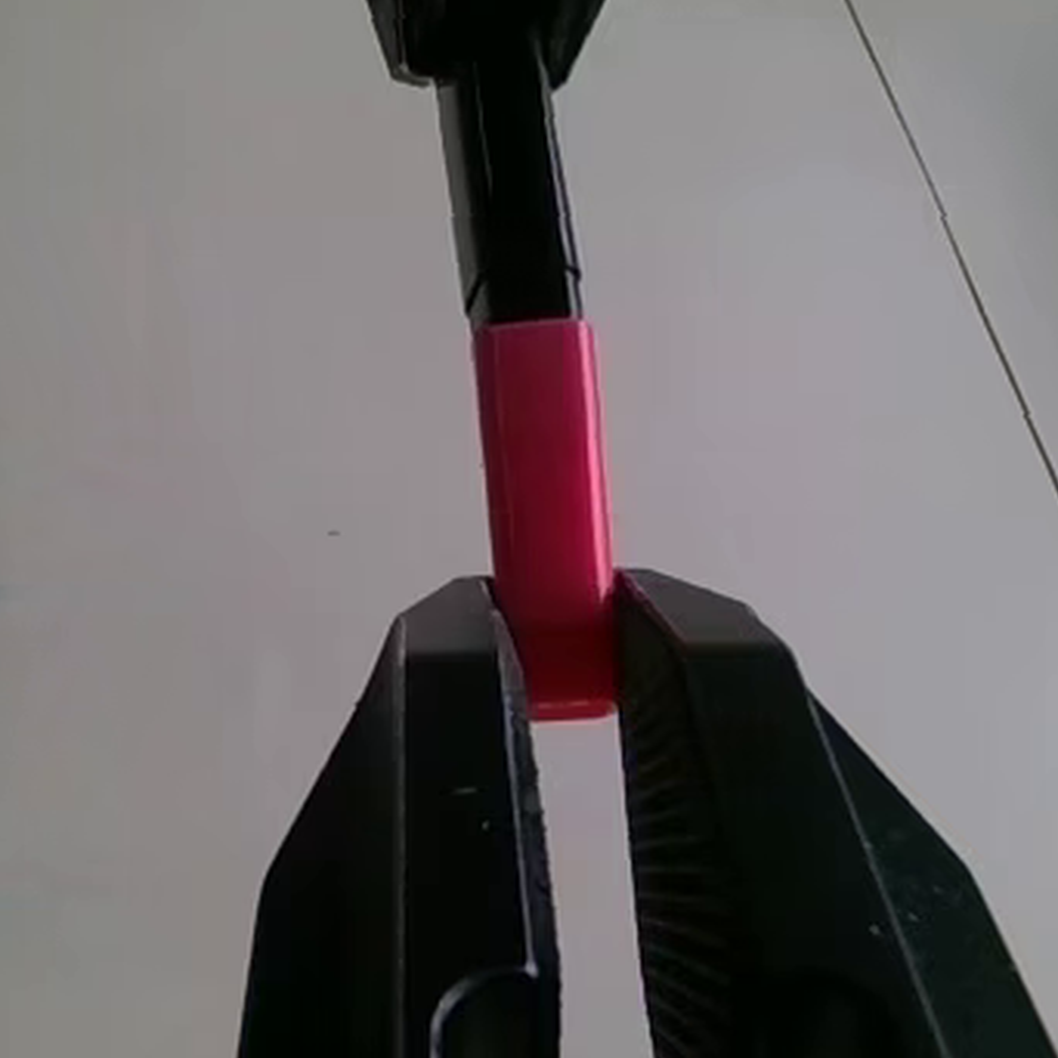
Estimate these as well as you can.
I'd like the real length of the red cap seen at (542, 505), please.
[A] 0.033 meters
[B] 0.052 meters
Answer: A
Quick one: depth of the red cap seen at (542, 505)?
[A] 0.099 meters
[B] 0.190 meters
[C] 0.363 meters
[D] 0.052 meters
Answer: A
